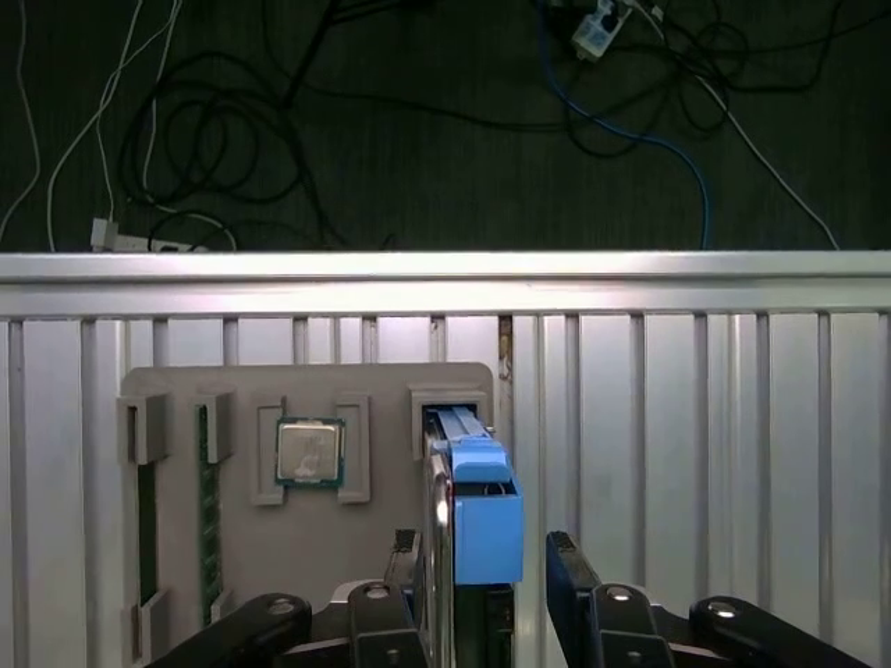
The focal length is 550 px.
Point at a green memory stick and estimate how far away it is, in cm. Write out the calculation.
Location: (146, 522)
Opposite edges: (146, 465), (148, 599)
Span in pixels = √((148 − 146)² + (599 − 465)²) = 134 px
Actual span ≈ 7.3 cm
Distance = focal length × actual span / span in pixels = 550 × 7.3 / 134 = 30.0 cm
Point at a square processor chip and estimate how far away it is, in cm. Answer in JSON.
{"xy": [309, 451], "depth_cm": 29.9}
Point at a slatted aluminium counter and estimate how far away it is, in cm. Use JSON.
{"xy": [668, 419], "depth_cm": 33.3}
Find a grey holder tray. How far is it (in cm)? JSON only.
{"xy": [377, 397], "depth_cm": 31.2}
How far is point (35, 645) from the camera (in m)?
0.31
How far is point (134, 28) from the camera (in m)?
1.14
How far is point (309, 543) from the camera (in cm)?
31.0
